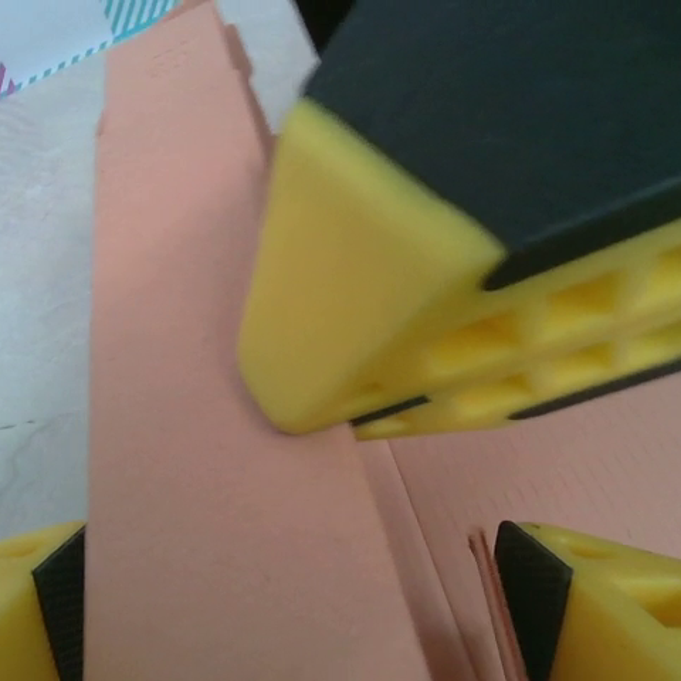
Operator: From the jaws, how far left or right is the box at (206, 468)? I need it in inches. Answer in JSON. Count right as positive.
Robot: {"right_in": -0.5}
